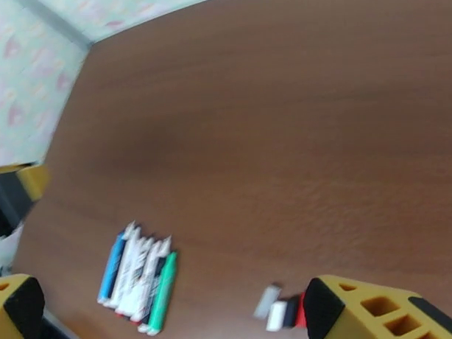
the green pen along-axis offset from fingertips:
20.8 centimeters.
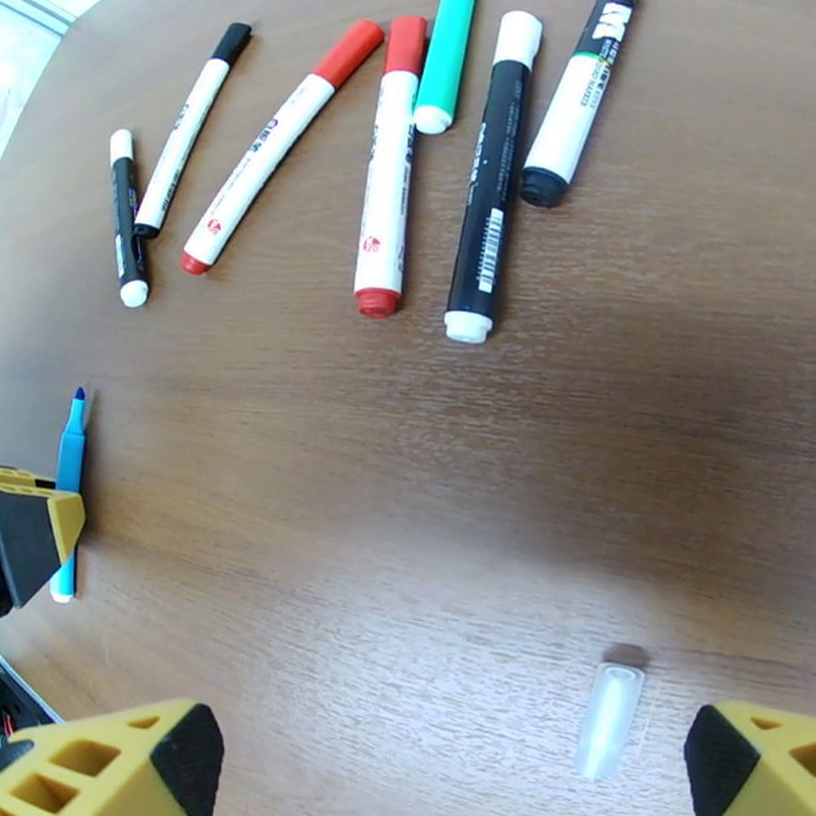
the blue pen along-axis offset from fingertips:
16.8 centimeters.
